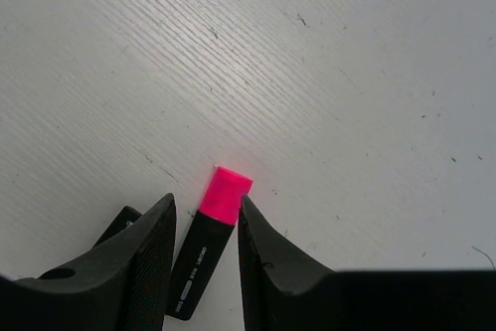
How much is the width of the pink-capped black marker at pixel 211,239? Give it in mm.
I'd estimate 27 mm.
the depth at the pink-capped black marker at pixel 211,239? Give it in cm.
It's roughly 25.5 cm from the lens.
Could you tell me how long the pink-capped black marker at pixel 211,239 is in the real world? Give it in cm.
10.5 cm.
